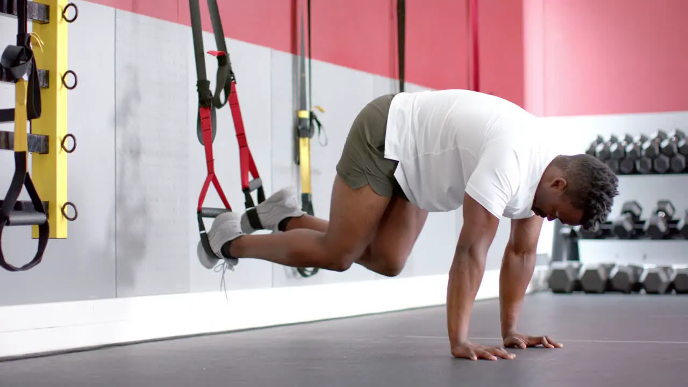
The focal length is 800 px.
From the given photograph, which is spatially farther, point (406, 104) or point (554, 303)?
point (554, 303)

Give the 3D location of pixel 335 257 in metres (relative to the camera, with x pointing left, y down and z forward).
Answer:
(0.03, 0.21, 2.61)

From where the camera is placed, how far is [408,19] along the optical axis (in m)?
5.14

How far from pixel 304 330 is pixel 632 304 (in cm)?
230

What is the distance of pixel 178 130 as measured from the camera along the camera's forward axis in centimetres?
325

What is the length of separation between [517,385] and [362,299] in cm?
240

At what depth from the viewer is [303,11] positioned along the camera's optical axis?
3986 mm

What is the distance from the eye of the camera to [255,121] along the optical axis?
365 cm

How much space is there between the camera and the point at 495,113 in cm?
234

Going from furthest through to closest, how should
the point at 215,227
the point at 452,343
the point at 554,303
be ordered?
the point at 554,303
the point at 215,227
the point at 452,343

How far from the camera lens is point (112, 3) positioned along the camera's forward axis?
9.71ft

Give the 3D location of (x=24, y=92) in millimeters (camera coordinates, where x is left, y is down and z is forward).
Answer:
(897, -285, 2240)

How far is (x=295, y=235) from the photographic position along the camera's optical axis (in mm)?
2711

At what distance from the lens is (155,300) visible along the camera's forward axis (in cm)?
306

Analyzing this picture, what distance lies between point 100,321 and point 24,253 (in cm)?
39

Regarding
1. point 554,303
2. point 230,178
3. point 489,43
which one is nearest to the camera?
point 230,178

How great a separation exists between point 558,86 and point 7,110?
530cm

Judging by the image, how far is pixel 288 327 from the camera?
3.56 metres

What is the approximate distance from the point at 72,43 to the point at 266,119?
113 cm

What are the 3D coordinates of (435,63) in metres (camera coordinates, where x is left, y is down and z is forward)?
(-0.62, -0.89, 5.44)

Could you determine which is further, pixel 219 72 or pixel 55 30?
pixel 219 72

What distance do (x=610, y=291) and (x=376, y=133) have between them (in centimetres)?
382

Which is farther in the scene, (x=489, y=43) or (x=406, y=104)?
(x=489, y=43)
